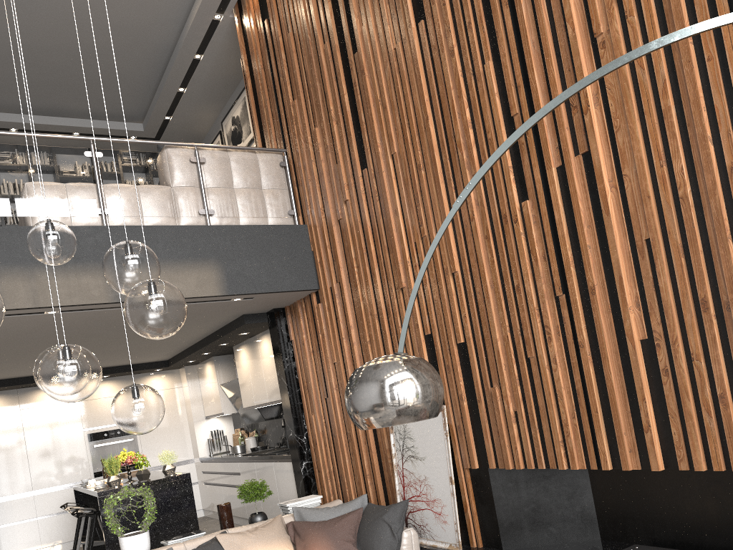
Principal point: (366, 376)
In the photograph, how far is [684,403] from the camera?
2.85m

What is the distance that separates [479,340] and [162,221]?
9.40 feet

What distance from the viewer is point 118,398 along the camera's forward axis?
2859 mm

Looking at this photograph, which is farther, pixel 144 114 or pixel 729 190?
pixel 144 114

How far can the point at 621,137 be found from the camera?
2.96 m

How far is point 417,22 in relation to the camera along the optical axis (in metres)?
4.10

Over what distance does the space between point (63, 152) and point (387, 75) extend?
8.32 feet

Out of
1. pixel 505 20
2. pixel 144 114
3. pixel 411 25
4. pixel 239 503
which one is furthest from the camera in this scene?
pixel 144 114

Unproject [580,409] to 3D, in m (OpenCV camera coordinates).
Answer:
(1.15, 0.18, 3.37)

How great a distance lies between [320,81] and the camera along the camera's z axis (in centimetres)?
522

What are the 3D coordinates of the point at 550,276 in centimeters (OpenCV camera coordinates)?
(101, -55, 344)

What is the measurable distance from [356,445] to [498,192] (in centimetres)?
264

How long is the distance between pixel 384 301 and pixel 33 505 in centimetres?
634

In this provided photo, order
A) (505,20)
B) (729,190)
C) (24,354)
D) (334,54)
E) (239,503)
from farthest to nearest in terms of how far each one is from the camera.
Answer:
(239,503), (24,354), (334,54), (505,20), (729,190)

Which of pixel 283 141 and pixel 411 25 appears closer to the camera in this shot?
pixel 411 25

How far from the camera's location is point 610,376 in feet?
10.4

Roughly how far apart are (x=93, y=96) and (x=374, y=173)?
5156 millimetres

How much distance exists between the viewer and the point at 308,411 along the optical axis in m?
6.23

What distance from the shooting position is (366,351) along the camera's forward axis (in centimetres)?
517

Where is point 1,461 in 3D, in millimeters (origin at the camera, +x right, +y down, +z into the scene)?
(-4864, 1126, 8356)

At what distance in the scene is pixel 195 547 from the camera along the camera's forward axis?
4439 millimetres

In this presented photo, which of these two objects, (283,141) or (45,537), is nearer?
(283,141)

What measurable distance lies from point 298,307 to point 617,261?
358cm
